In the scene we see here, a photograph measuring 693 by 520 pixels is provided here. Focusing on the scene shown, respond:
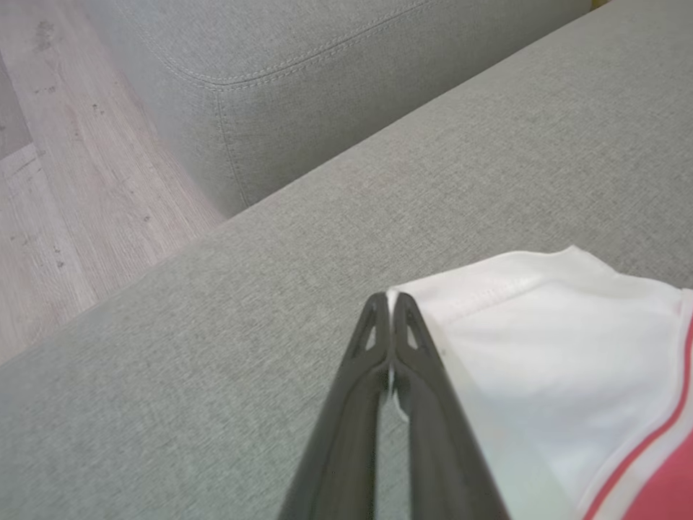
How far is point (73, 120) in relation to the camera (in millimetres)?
814

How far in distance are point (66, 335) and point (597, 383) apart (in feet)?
0.862

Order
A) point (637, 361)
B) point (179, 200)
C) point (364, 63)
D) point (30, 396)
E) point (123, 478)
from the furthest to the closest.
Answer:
point (179, 200), point (364, 63), point (30, 396), point (123, 478), point (637, 361)

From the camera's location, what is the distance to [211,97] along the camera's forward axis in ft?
1.051

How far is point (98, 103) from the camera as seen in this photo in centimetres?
82.9

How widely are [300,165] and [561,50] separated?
247mm

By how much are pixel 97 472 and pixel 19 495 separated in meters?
0.039

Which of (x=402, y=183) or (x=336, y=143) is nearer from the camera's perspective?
(x=402, y=183)

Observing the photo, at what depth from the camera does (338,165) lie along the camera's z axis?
227 millimetres

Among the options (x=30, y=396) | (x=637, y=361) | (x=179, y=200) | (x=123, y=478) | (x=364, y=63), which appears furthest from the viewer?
(x=179, y=200)

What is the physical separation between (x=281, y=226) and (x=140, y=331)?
0.297 feet

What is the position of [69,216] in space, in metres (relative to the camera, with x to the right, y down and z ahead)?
(-0.514, -0.081, 0.707)

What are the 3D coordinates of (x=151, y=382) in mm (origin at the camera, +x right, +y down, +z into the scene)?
(-92, 58, 175)

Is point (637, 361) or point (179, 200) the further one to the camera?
point (179, 200)

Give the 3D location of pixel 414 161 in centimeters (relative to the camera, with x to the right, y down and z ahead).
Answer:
(4.2, -6.0, 21.4)

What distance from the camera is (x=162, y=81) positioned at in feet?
1.103

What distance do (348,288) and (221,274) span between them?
0.072 meters

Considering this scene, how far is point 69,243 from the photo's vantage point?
685mm

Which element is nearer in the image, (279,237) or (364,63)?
(279,237)

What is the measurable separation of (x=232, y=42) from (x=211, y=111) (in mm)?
62

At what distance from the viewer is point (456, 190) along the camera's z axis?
195 millimetres

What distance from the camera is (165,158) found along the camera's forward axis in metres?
0.739

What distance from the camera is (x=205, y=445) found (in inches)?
6.10
